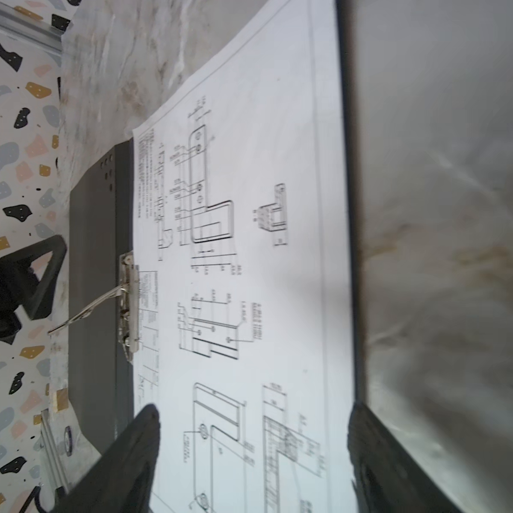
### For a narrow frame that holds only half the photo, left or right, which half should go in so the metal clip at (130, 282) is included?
left

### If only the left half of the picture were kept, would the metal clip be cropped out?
no

